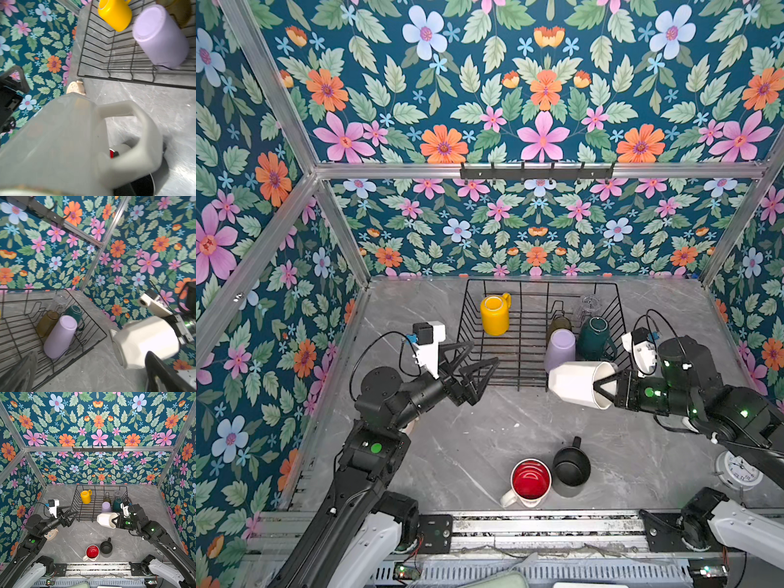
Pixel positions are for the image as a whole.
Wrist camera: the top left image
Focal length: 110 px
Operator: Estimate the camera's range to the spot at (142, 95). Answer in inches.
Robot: 13.3 inches
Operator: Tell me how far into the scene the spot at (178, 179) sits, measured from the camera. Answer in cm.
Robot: 25.0 centimetres
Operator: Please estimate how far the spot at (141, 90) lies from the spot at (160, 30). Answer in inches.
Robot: 7.7 inches
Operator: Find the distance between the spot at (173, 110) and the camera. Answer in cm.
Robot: 27.0 centimetres
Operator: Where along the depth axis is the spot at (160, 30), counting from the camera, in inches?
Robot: 6.6 inches
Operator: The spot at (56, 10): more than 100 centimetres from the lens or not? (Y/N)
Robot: N
